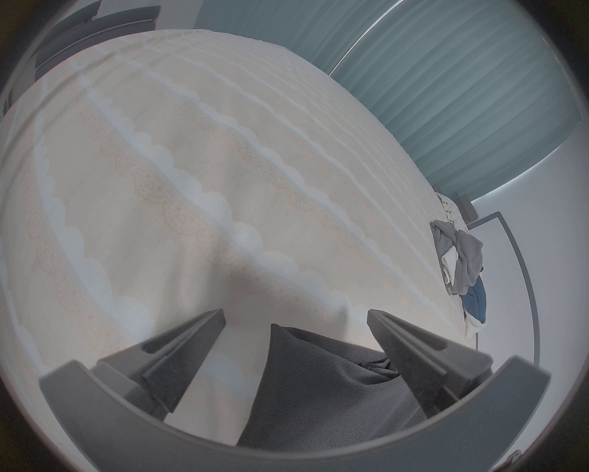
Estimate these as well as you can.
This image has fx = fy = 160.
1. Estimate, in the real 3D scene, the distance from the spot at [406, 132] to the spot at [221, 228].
60.1 inches or so.
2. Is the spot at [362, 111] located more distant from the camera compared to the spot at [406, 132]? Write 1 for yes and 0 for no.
0
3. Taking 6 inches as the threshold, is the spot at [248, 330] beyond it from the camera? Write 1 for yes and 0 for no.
0
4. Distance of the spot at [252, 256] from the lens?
Approximately 3.7 inches.
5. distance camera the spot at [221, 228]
Roughly 3.5 inches from the viewpoint.
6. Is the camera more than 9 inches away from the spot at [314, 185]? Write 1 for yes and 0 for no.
0
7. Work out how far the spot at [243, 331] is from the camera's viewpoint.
It's about 3.0 inches away.
